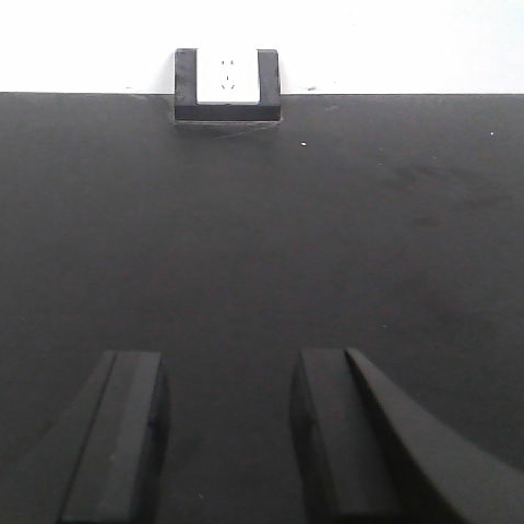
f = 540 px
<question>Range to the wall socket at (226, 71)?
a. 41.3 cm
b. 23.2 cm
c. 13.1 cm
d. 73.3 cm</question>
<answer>d</answer>
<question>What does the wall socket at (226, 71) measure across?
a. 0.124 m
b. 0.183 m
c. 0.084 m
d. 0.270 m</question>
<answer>c</answer>
